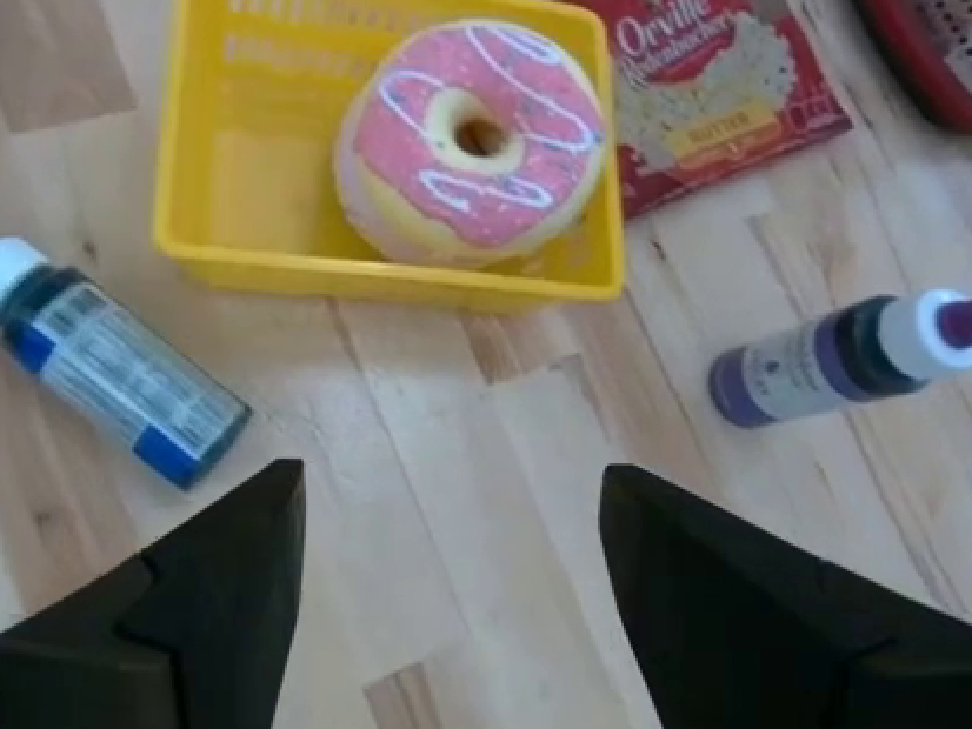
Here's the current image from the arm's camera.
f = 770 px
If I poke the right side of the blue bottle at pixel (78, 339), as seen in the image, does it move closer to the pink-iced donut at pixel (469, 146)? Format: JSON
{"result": "no"}

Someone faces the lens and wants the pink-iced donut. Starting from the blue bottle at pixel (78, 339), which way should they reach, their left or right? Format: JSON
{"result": "left"}

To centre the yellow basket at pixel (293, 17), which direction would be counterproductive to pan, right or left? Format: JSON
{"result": "right"}

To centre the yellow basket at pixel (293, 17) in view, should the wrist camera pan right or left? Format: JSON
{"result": "left"}

